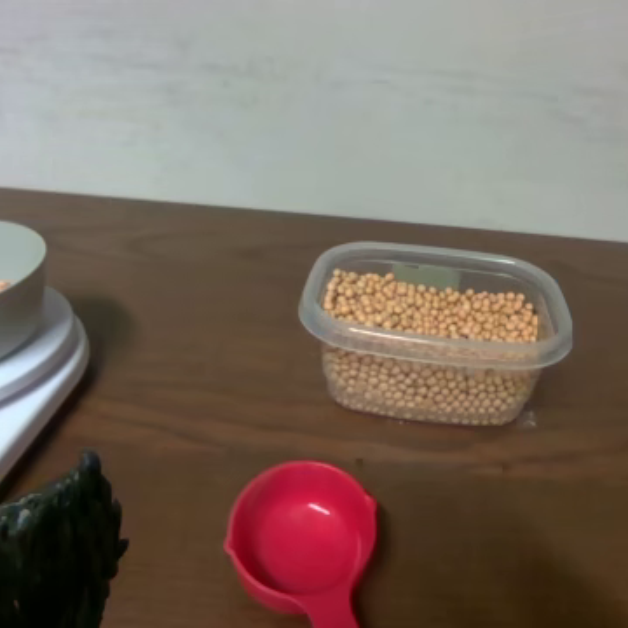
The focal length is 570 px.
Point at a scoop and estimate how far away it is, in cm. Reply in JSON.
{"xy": [299, 541], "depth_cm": 26.0}
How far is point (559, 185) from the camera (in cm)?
60.0
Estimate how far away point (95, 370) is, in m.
0.370
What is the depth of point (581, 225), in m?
0.622
